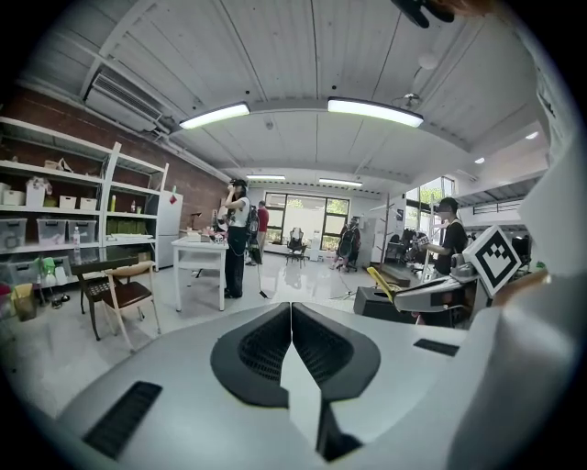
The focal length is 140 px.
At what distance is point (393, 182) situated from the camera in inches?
135.21

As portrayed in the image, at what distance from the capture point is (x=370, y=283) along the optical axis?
3.061 m

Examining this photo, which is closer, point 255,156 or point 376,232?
point 255,156

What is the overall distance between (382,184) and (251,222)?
424.3 cm

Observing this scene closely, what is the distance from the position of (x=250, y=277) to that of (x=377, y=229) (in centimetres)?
440.9

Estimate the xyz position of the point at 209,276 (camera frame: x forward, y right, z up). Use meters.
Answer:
(2.306, -1.527, -0.761)

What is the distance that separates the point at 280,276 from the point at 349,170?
3.157m

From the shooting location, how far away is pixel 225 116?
1.440 meters

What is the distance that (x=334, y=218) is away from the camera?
15.329ft

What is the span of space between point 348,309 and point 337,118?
255.3cm

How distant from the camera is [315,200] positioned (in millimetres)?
4708

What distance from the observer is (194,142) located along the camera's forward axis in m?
2.532

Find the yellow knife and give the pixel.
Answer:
(381,280)

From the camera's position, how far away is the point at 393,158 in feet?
7.990

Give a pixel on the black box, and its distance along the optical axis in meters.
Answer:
[371,304], 0.361 meters

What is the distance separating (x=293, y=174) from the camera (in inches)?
167.14

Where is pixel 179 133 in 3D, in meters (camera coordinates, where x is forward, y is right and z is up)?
(1.897, -2.214, 2.025)

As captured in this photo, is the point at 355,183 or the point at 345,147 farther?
the point at 355,183

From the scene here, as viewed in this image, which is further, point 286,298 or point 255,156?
point 255,156
